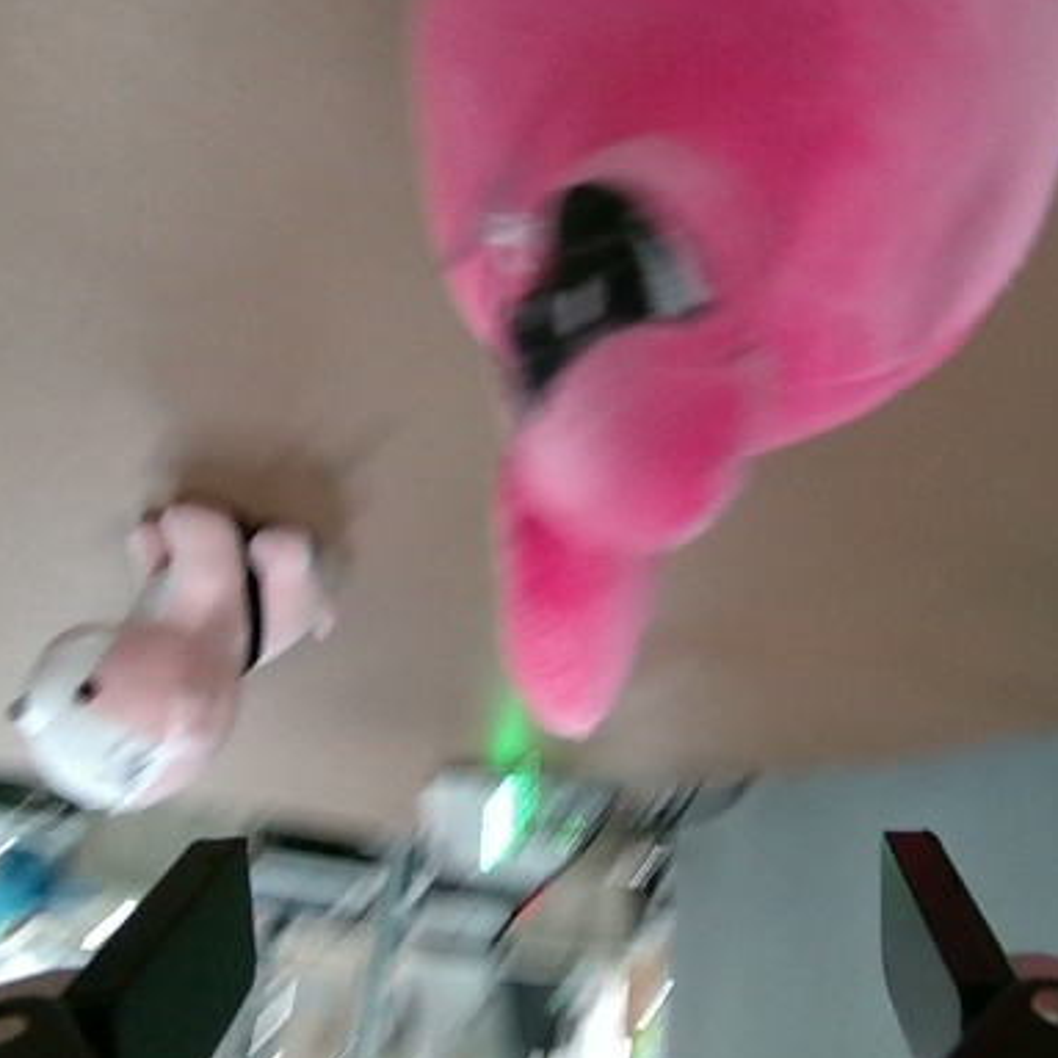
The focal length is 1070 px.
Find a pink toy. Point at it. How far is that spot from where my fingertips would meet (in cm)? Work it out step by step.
Where the fingertips would meet: pixel (569, 849), depth ≈ 16.4 cm
Pink toy: pixel (752, 40), depth ≈ 16.6 cm
Ahead = object depth - fingertip depth = 16.6 - 16.4 = 0.2 cm
Right of the fingertips ≈ 2.8 cm
Down from the fingertips ≈ -12.5 cm
Distance = √(ahead² + right² + down²) = √(0.2² + 2.8² + (-12.5)²) = 12.8 cm
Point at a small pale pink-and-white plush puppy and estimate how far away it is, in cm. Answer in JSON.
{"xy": [125, 711], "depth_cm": 57.3}
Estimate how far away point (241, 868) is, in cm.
14.6
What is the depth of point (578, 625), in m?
0.189
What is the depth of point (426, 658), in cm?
88.8
